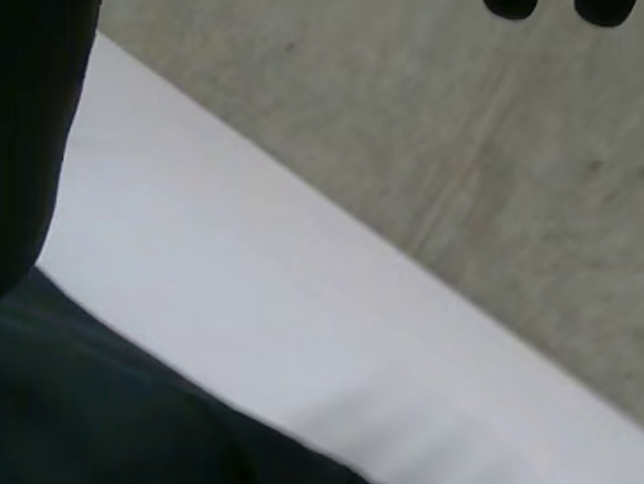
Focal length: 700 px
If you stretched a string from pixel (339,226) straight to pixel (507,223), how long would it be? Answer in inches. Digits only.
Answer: 5.7
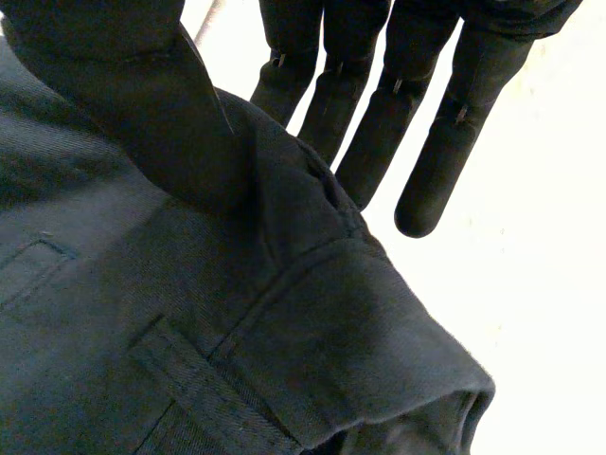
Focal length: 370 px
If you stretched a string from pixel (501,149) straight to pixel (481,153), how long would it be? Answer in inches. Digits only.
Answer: 0.9
